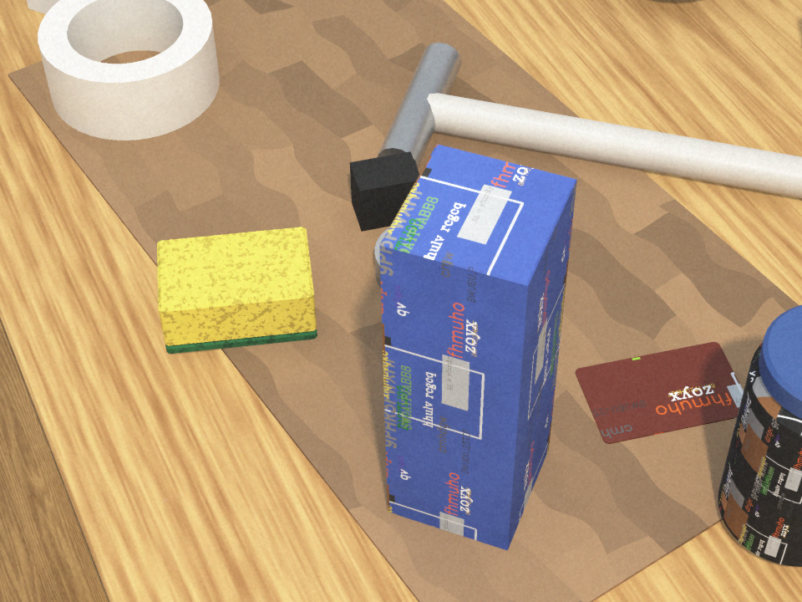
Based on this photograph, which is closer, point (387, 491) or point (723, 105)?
point (387, 491)

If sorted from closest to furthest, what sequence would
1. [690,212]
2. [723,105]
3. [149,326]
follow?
[149,326]
[690,212]
[723,105]

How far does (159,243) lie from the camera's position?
0.84m

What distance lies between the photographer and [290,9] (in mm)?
1056

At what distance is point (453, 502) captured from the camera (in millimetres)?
732

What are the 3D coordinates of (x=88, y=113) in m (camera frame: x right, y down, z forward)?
(-0.202, -0.121, 0.950)

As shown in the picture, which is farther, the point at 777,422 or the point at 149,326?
the point at 149,326

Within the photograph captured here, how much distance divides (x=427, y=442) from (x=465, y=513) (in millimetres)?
53

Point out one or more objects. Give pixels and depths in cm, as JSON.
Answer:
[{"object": "box", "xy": [472, 339], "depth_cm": 63.8}, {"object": "hammer", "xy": [573, 135], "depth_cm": 92.7}]

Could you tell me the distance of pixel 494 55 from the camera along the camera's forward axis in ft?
3.34

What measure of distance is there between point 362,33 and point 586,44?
15.7 cm

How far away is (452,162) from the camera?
2.134ft

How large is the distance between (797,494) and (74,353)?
40.7 cm

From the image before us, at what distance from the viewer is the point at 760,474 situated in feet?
2.28

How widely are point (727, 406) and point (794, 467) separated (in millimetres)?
130

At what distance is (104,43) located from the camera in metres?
1.01

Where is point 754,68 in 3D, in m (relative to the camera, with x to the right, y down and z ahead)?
(0.243, -0.160, 1.009)

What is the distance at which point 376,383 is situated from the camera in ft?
2.69
